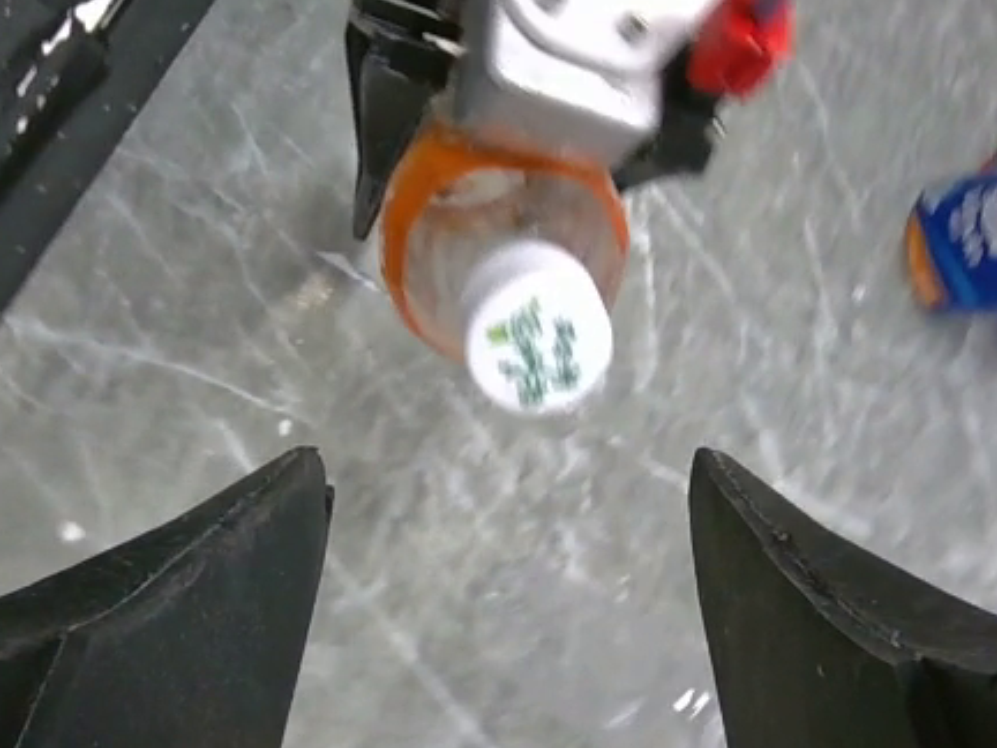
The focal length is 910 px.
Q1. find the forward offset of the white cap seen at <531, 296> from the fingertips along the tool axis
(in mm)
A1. Roughly 39 millimeters.

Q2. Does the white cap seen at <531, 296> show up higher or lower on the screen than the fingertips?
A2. Higher.

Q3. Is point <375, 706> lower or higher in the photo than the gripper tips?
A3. Lower.

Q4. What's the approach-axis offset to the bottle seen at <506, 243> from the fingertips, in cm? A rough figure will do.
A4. Roughly 6 centimeters.

